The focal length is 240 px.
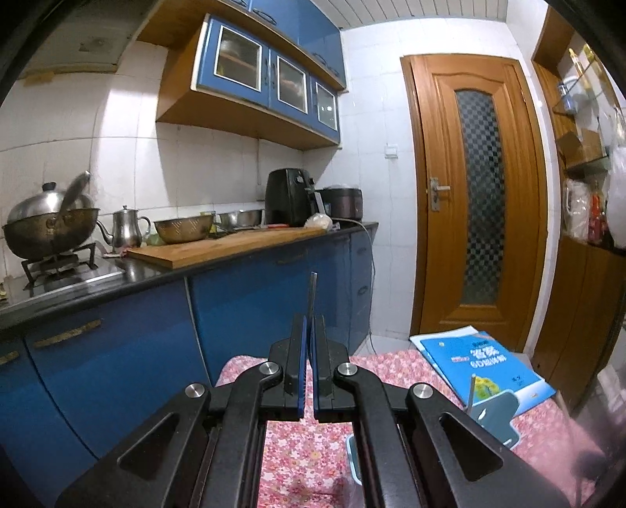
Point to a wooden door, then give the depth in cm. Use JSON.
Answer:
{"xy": [477, 195], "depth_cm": 105.9}

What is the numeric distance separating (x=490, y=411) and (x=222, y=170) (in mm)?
1245

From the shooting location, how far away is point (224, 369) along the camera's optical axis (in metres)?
0.414

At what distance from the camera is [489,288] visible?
1123mm

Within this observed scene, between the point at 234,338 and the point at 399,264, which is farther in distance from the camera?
the point at 399,264

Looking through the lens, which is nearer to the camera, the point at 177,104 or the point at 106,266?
the point at 106,266

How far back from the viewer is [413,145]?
1.234 metres

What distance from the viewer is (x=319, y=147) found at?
1.507 m

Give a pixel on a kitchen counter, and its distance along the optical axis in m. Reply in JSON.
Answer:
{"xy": [148, 276], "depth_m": 0.356}

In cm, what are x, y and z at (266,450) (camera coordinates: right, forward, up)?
(-5.8, 23.4, -24.3)

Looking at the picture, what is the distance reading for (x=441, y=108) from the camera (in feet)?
3.300

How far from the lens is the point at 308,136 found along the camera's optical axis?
4.105ft

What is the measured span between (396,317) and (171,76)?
1806mm

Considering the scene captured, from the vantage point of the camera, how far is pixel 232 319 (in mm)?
562

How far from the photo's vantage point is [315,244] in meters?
0.878

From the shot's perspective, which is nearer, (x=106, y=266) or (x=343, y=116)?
(x=106, y=266)

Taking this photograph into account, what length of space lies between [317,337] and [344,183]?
152.8 centimetres

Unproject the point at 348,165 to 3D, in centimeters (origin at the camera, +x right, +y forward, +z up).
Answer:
(23.7, 147.7, 62.2)

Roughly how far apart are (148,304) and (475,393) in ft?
1.931
